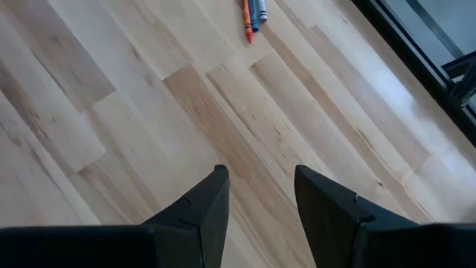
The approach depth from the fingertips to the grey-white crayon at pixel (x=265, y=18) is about 23.2 cm.
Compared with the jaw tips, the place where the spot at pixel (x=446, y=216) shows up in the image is lower.
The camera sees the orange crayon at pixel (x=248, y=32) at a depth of 28.9 cm.
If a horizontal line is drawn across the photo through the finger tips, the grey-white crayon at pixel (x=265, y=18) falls above it.
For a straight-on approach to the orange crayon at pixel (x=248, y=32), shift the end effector 0.4 cm to the left and 6.9 cm up.
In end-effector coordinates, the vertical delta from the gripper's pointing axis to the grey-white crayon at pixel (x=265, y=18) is 8.4 cm up.
